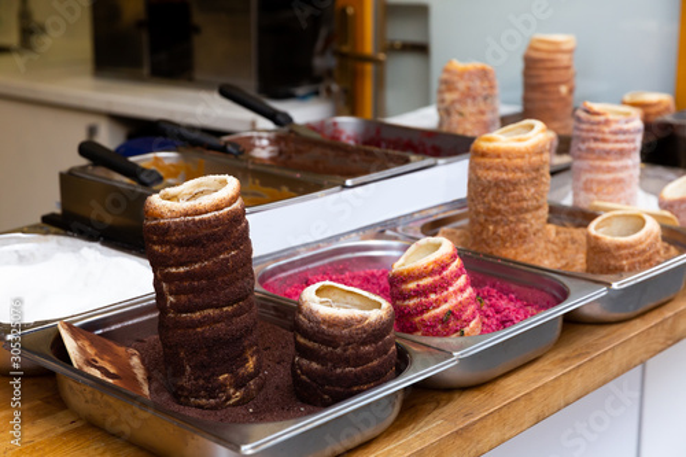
In this image, the depth of the metal tray seen at 216,434 is roughly 104.3 centimeters.
In this image, the depth of the pastry stack on tray seen at 509,191 is roughly 143.1 centimeters.
In this image, the depth of the trdelnik pastry seen at 203,291 is roughly 111.3 centimeters.
In the real world, the longest dimension of the pastry stack on tray seen at 509,191 is about 13.7 centimeters.
To grasp the trdelnik pastry seen at 203,291, the gripper must open about 7.8 centimeters.
The real width of the pastry stack on tray seen at 509,191 is roughly 8.2 centimeters.
